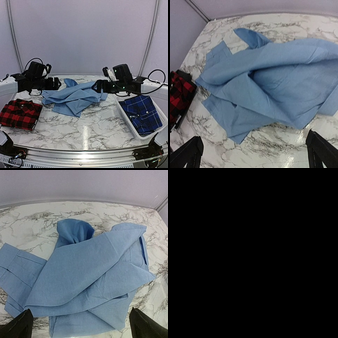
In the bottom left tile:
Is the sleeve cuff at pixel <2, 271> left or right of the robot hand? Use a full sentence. To reach the sleeve cuff at pixel <2, 271>, the hand has to go left.
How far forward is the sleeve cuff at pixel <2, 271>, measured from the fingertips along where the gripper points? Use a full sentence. Along where the gripper points, the separation between its tips and the sleeve cuff at pixel <2, 271> is 15.9 cm.
